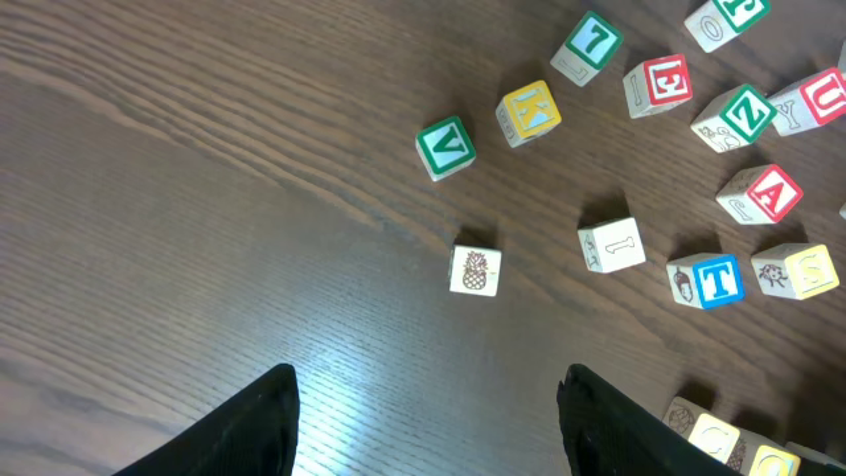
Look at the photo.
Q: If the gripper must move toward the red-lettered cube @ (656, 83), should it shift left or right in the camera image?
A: right
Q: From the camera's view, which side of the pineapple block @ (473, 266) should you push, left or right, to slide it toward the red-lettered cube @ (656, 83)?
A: left
